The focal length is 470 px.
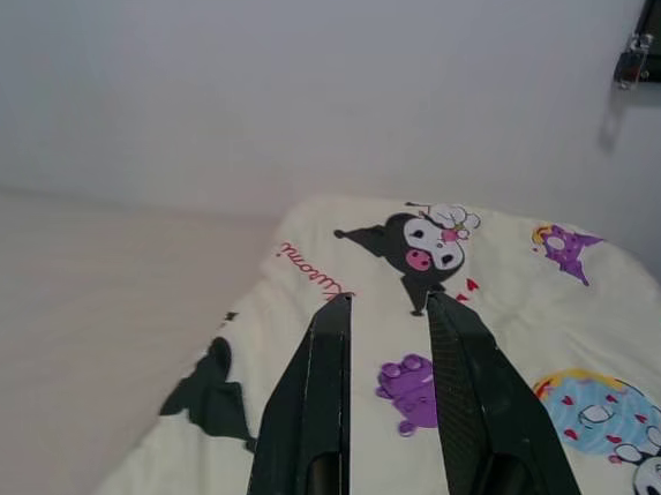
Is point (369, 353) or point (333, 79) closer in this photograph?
point (369, 353)

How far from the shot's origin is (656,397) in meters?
0.538

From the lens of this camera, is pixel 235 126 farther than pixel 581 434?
Yes

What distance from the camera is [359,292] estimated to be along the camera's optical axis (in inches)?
27.15

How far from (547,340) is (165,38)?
0.802 meters

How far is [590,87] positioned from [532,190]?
0.653 feet

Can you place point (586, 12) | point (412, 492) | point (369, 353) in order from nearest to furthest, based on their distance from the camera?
point (412, 492)
point (369, 353)
point (586, 12)

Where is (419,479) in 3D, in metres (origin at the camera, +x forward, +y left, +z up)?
(0.434, -0.084, -0.219)

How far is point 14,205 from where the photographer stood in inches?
38.83

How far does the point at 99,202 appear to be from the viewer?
101.3 cm

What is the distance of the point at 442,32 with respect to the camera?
782 mm

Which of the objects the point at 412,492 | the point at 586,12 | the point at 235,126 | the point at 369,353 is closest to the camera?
the point at 412,492

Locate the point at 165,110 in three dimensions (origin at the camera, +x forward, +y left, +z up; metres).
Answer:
(0.899, 0.314, 0.261)

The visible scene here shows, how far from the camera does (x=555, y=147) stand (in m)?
0.829

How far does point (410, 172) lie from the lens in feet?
2.908

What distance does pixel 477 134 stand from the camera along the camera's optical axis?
2.749 feet

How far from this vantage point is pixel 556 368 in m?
0.571

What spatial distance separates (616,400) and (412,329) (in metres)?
0.253

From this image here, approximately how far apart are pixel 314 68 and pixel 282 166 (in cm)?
19.3

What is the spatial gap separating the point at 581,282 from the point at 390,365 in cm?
36.4

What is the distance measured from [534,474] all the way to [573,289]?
2.402ft

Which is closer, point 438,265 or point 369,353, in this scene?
point 369,353

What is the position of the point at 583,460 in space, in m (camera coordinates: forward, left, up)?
(0.462, -0.257, -0.217)
